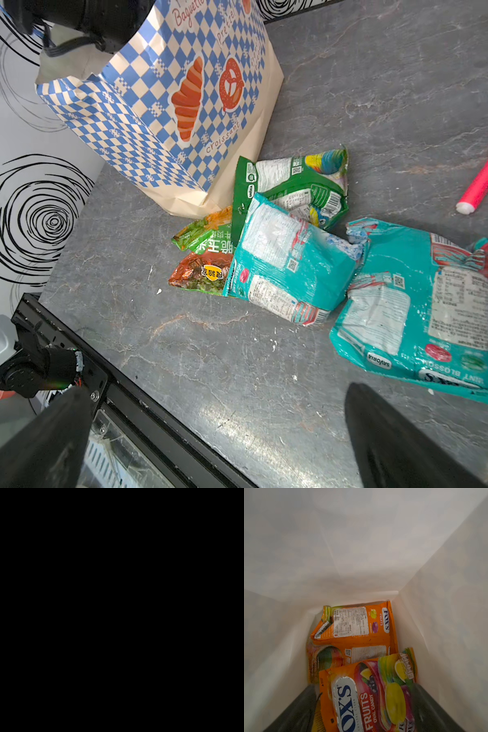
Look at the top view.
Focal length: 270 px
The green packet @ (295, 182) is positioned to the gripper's right.
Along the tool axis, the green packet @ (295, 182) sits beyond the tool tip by 27.2 centimeters.
